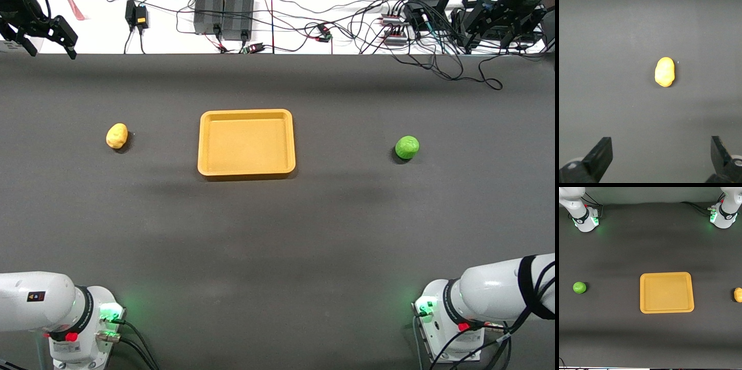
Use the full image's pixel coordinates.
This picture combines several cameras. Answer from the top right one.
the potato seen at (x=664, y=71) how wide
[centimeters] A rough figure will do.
6 centimeters
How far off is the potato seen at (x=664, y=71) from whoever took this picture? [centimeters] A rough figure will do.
53 centimeters
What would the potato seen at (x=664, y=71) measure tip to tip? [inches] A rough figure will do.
4 inches
